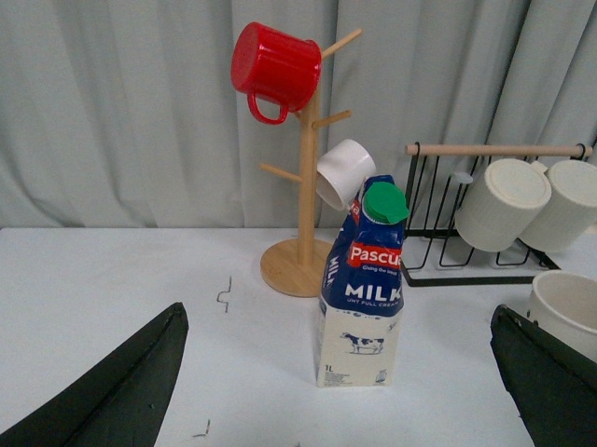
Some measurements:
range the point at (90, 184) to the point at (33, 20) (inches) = 9
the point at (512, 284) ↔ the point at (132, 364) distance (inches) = 22
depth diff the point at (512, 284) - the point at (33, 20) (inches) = 4
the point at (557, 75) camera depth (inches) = 19
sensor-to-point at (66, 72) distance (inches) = 18
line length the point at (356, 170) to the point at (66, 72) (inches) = 15
